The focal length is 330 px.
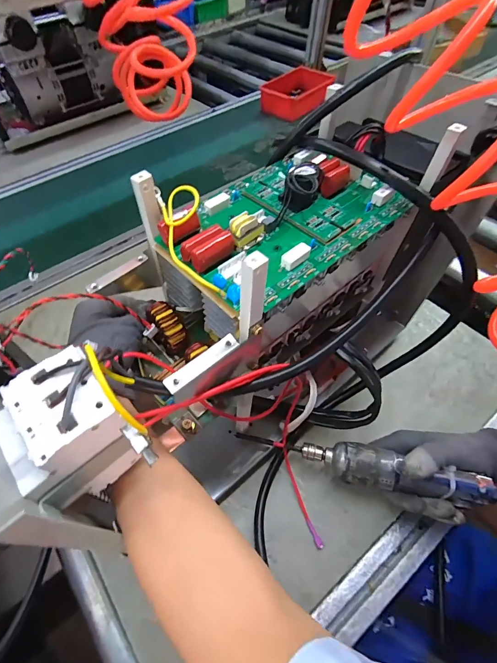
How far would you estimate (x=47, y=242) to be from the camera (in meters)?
0.621

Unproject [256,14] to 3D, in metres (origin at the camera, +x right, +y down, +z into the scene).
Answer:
(0.016, -1.425, 1.522)

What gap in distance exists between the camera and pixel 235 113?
0.951 meters

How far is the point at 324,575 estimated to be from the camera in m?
0.360

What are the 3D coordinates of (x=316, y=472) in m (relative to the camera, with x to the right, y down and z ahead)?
(0.077, 0.172, 0.418)

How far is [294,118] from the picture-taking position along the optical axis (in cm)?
92.1

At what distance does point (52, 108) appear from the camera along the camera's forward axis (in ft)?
2.706

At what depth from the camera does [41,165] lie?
79.4 centimetres

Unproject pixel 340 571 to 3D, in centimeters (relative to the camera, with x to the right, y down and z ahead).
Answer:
(9.1, 25.2, 36.3)

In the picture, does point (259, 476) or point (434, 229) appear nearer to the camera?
point (434, 229)

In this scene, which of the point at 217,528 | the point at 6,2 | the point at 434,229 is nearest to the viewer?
the point at 217,528

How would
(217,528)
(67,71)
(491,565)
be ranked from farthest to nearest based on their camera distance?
(67,71) > (491,565) > (217,528)

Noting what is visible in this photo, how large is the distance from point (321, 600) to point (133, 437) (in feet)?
1.003

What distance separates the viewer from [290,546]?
0.373 m

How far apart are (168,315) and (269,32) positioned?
166.0cm

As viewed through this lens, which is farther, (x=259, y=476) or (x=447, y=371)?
(x=447, y=371)

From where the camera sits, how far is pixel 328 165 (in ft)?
0.979

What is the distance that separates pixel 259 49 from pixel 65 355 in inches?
66.12

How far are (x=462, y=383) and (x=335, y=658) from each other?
41.3 centimetres

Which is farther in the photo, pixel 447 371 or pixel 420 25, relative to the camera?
pixel 447 371

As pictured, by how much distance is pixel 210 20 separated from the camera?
4.456 feet

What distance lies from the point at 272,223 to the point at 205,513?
0.722 feet

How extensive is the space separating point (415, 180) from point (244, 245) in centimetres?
19.0
